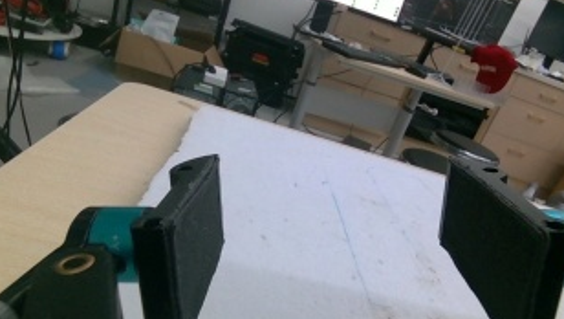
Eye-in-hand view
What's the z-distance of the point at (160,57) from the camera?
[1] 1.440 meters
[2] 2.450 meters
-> 2
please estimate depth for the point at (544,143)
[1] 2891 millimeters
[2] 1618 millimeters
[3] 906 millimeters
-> 1
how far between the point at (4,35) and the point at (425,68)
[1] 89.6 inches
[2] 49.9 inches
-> 1
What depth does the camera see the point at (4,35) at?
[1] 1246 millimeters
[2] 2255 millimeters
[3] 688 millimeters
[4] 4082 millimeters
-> 2
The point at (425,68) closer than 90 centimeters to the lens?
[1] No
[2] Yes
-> 1
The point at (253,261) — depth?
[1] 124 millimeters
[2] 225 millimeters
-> 2
